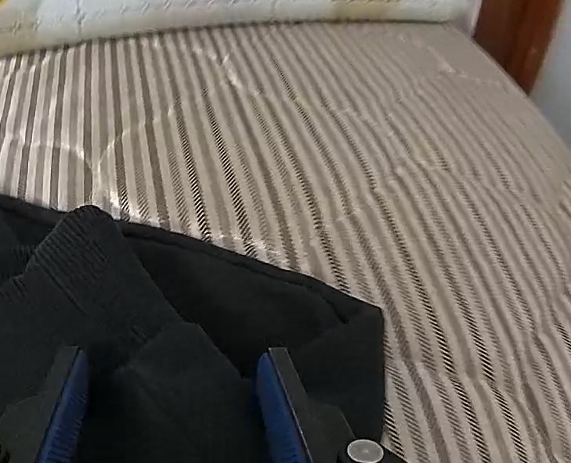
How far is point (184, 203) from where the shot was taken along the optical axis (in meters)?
0.203

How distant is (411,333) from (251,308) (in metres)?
0.066

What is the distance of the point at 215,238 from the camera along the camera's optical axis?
7.67 inches

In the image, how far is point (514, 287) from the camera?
20.2 cm

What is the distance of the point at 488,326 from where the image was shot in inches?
7.41

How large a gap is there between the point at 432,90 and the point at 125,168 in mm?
195

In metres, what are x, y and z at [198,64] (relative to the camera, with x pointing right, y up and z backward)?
(-0.049, 0.100, -0.272)

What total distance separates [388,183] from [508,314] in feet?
0.276

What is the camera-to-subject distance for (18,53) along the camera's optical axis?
0.253 metres

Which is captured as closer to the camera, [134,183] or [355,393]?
[355,393]

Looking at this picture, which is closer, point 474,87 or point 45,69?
point 45,69

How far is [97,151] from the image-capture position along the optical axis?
0.216 m

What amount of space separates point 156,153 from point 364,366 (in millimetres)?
137

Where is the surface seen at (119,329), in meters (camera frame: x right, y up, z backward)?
(-0.046, -0.028, -0.128)

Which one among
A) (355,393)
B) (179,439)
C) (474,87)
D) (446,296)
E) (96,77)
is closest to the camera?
(179,439)

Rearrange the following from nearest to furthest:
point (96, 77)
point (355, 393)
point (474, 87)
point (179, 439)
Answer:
point (179, 439), point (355, 393), point (96, 77), point (474, 87)

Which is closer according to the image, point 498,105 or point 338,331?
point 338,331

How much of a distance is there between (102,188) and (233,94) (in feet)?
0.308

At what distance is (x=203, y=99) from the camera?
0.249m

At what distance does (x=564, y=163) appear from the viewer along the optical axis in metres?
0.266

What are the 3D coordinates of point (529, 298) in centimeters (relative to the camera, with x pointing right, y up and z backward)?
(11.4, -3.0, -20.0)

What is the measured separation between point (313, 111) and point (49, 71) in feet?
0.518

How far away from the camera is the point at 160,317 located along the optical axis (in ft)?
0.428
